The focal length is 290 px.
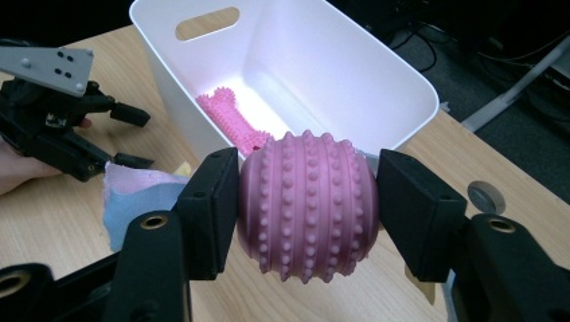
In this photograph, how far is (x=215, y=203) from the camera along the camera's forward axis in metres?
0.072

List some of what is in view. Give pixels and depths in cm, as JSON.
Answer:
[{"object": "pink studded ball", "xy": [308, 204], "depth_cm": 8.9}]

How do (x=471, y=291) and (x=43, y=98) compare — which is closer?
(x=471, y=291)

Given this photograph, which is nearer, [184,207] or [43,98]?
[184,207]

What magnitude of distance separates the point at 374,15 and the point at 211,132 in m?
1.737

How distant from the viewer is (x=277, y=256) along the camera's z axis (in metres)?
0.093

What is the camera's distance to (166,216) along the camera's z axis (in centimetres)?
6.8

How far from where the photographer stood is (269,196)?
0.299ft

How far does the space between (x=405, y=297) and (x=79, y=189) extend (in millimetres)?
365

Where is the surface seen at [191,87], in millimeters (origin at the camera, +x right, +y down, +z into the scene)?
(-123, -96, 385)

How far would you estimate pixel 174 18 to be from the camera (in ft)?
1.002

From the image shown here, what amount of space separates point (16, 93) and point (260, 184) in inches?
10.43

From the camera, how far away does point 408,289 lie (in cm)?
30.2

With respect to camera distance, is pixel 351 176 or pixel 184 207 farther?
pixel 351 176

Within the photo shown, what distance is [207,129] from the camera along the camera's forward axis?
221mm

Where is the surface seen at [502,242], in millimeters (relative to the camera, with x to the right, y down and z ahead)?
(46, 17, 61)

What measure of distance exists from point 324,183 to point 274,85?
351mm

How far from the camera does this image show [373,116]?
1.047 ft
